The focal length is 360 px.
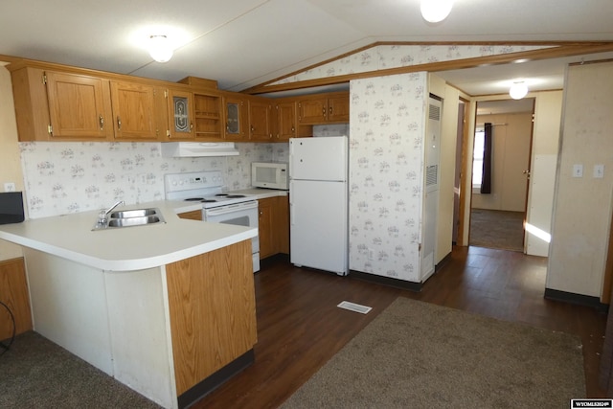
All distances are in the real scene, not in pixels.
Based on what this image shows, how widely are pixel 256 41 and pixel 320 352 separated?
271cm

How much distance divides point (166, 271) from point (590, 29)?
10.9 feet

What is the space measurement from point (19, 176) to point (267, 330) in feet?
7.89

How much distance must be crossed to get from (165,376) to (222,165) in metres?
3.17

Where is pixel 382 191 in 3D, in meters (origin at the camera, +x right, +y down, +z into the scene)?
(0.82, -0.14, 3.94)

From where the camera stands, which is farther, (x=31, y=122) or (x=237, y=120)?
(x=237, y=120)

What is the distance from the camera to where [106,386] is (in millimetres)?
2340

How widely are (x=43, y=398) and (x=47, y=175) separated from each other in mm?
1828

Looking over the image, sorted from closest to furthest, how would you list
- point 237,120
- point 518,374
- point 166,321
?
point 166,321 → point 518,374 → point 237,120

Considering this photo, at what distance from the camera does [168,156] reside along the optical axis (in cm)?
407

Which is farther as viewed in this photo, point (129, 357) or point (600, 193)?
point (600, 193)

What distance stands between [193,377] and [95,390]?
0.70 meters

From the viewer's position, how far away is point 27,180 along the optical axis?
304cm

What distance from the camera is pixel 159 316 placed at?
201 centimetres

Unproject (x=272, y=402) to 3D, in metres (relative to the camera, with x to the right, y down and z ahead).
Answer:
(-0.20, 1.18, 2.18)

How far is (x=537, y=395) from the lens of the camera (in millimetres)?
2189

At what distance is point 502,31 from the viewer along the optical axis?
289cm

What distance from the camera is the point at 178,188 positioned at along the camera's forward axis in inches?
167

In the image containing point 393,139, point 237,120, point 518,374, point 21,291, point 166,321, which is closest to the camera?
point 166,321

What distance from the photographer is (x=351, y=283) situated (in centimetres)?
412

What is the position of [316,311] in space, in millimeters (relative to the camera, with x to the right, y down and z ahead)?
(93, 997, 3389)

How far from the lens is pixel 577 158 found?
11.2ft

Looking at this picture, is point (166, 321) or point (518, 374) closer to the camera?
point (166, 321)
